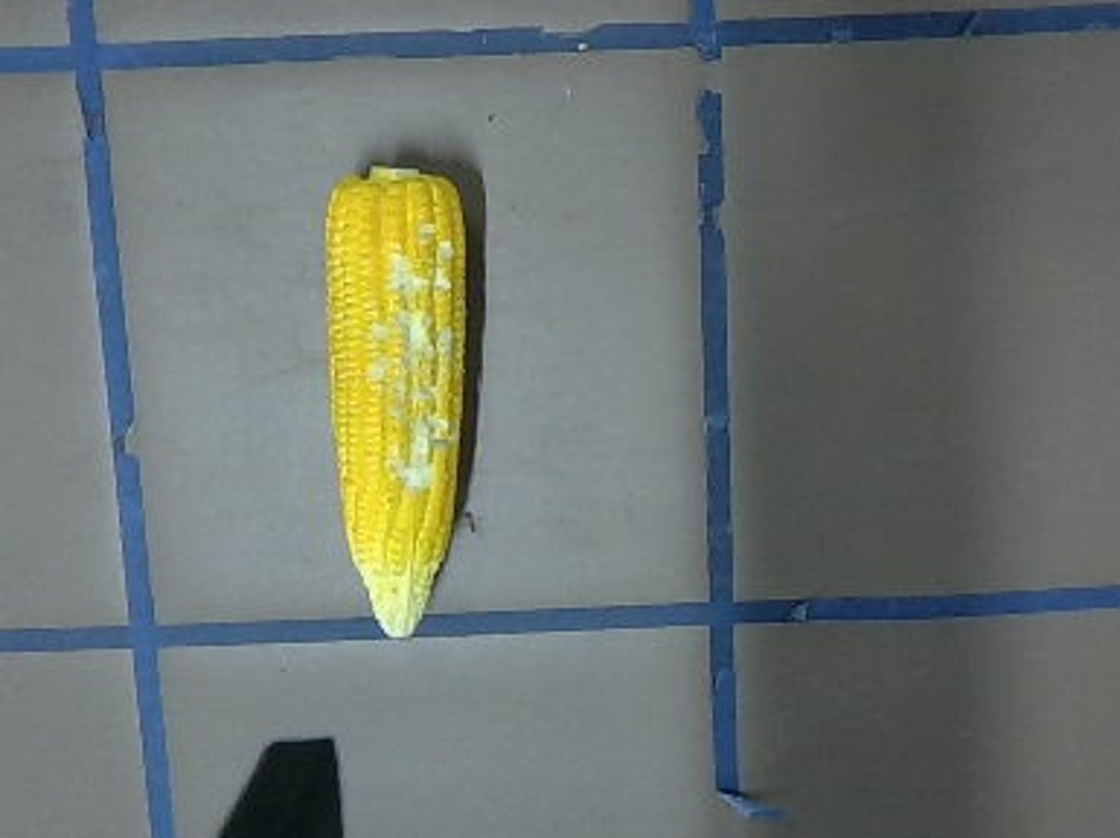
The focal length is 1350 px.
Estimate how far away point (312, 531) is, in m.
0.549
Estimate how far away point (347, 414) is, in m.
0.496
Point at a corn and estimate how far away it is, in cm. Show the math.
Location: (391, 225)
Opposite edges: (395, 170), (395, 635)
Span in the image = 635 − 170 = 465 px
Physical span ≈ 18.1 cm
Depth = focal length × physical span / span in the image = 1350 × 18.1 / 465 = 52.5 cm
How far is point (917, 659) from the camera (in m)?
0.562
